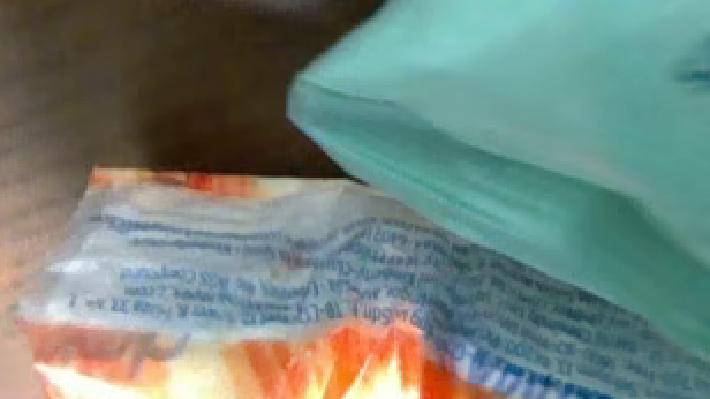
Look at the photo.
How far from the camera would you say the point at (54,204) is in inches? Reply in plain English.
Answer:
That's 3.7 inches.
Estimate the distance from the camera to the point at (469,393). I need it in inches. Reply in plain English.
Answer:
Estimated at 2.5 inches.
Guess how far the point at (482,231) is from the lens. I need it in inches. Reply in plain English.
Answer:
Close to 2.6 inches.
Depth to the point at (268,250), please. I need it in inches. Reply in plain English.
Answer:
2.8 inches, roughly.
please estimate depth for the point at (515,384)
I need it in inches. Reply in plain English.
Answer:
I'd estimate 2.5 inches.
